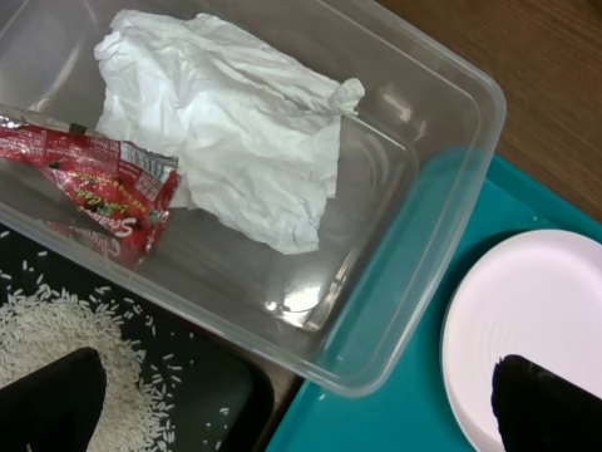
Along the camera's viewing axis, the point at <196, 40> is 0.239 meters out.
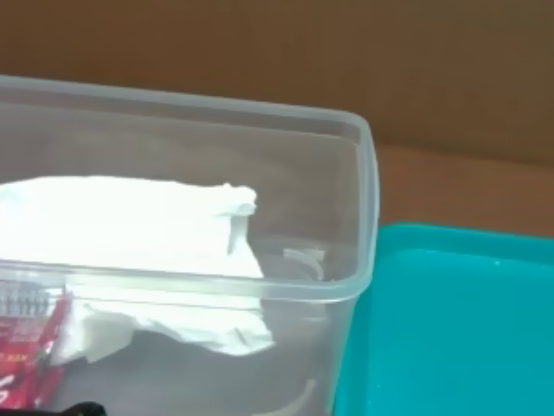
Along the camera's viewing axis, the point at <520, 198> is 0.511 meters out.
